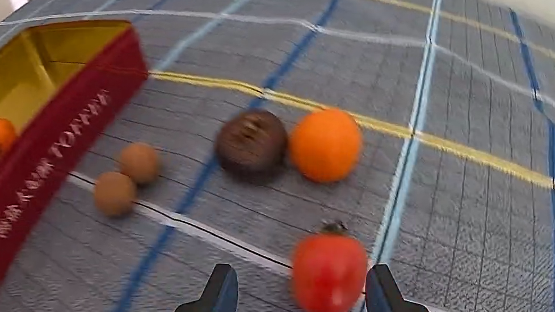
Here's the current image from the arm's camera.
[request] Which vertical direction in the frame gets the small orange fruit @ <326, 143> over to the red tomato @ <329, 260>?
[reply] down
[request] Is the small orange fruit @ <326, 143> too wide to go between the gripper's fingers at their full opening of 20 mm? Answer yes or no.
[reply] yes
